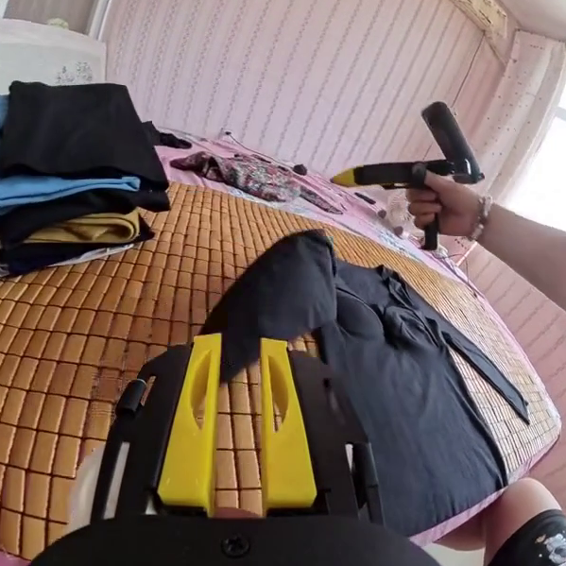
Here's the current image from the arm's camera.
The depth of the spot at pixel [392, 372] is 45.7 centimeters.
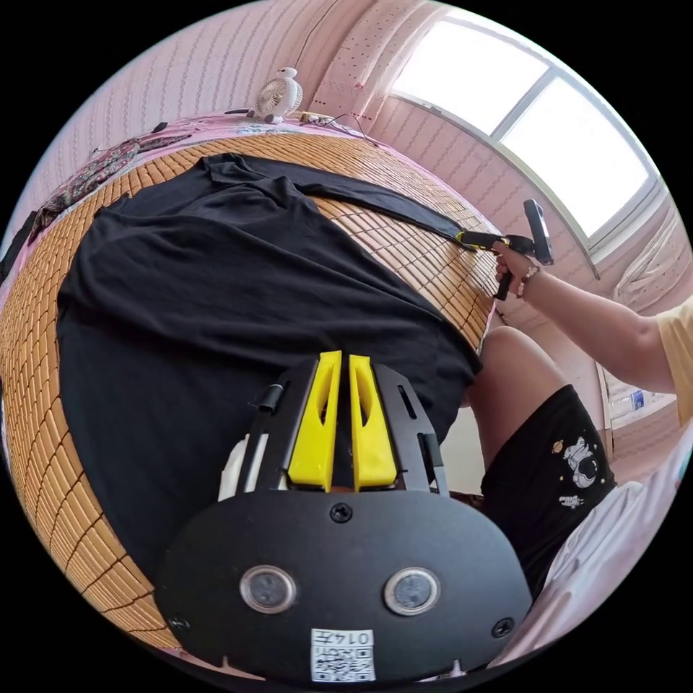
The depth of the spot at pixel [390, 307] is 23.6 centimeters.
